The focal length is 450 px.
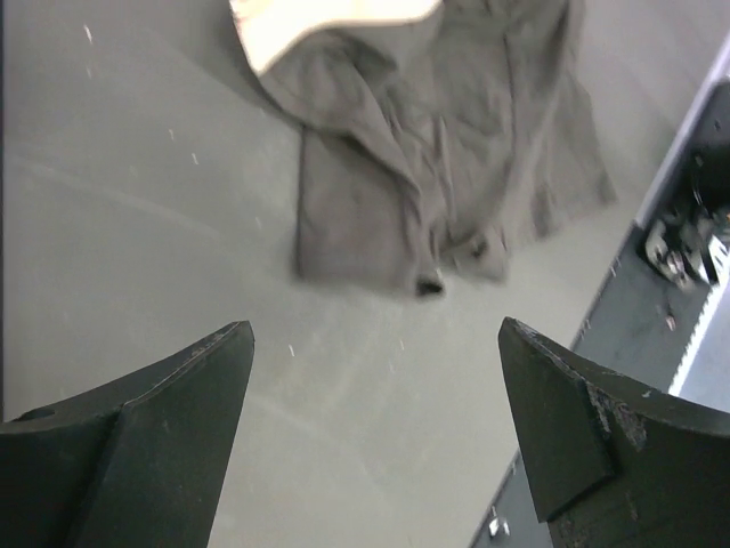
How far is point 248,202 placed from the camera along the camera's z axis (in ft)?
0.838

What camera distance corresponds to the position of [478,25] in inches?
12.33

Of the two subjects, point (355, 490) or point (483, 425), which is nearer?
point (355, 490)

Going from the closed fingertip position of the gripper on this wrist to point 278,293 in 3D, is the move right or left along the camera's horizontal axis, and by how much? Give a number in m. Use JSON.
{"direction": "left", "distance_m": 0.055}

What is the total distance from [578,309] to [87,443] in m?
0.355

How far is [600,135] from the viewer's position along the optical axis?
1.183 ft

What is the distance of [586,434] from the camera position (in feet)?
0.284

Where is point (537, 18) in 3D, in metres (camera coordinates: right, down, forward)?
(0.115, -0.176, 0.303)

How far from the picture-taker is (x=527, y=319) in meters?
0.334

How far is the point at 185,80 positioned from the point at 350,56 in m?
0.096

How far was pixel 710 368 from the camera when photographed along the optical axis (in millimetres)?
410

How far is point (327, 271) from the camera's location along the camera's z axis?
0.275 m

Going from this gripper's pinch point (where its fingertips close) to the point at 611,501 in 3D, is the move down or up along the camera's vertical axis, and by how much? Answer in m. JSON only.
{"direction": "down", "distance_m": 0.021}

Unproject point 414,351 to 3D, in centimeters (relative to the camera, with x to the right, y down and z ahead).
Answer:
(2.9, 5.1, 29.8)

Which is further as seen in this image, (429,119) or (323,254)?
(429,119)

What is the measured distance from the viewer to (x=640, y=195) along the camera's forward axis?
0.379 m

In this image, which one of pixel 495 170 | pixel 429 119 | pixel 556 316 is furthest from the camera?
pixel 556 316

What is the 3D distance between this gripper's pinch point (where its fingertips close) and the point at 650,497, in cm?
9.4

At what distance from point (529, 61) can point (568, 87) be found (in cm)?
4.6

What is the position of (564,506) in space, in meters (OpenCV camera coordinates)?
(0.043, 0.051, 0.098)

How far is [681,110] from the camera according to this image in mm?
397

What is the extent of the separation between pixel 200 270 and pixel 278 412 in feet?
0.313

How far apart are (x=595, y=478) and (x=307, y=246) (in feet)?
0.689

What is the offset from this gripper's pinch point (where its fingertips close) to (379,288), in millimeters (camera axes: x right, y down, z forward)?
(4, -10, 139)

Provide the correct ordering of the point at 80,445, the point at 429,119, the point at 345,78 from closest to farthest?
the point at 80,445, the point at 345,78, the point at 429,119

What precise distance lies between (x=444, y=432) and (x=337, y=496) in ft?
0.274

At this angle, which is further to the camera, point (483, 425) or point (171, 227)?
point (483, 425)
